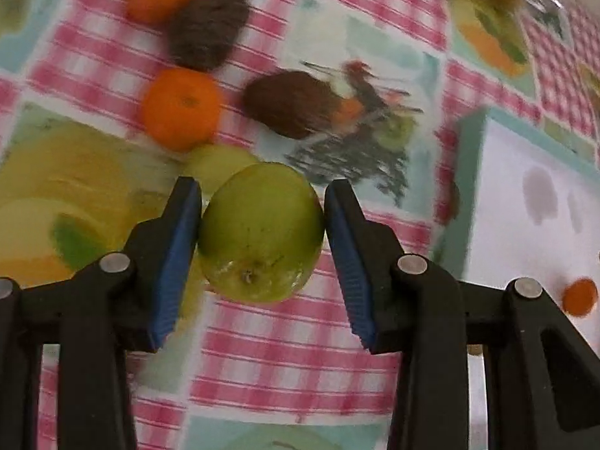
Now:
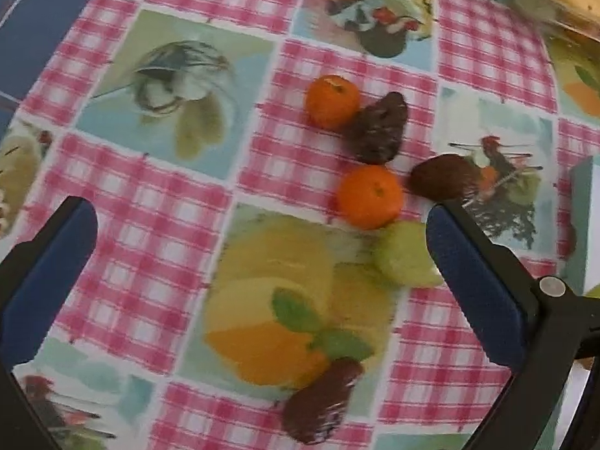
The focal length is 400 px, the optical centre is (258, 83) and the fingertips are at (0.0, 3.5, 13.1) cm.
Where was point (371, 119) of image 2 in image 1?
[196, 13]
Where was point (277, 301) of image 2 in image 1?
[60, 232]
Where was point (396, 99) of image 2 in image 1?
out of view
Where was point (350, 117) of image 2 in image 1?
[173, 10]
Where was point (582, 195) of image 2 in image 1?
[470, 151]
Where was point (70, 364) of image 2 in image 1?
out of view
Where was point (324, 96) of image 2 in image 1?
out of view
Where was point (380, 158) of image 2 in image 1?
[202, 62]
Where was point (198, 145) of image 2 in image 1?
out of view
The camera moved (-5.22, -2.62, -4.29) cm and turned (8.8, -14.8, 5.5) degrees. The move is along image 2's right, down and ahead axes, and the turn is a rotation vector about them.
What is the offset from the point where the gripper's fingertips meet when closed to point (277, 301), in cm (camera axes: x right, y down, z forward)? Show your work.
In image 1: (60, 232)
Lens distortion: too large to triangulate
Depth: about 20.5 cm
Right of the camera: about 1.1 cm
Down from the camera: about 12.6 cm
Offset = (right, down, depth) - fingertips = (1.1, 12.6, 20.5) - (0.0, 3.5, 13.1) = (1.1, 9.1, 7.4) cm
Would closing now pinch that exact spot? no
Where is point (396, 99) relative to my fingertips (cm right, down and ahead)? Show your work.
In image 1: out of view, so can't triangulate
Depth: about 25.5 cm
Right of the camera: about 9.2 cm
Down from the camera: about 1.1 cm
Offset = (right, down, depth) - fingertips = (9.2, 1.1, 25.5) - (0.0, 3.5, 13.1) = (9.2, -2.4, 12.4) cm
Would closing now pinch that exact spot? no
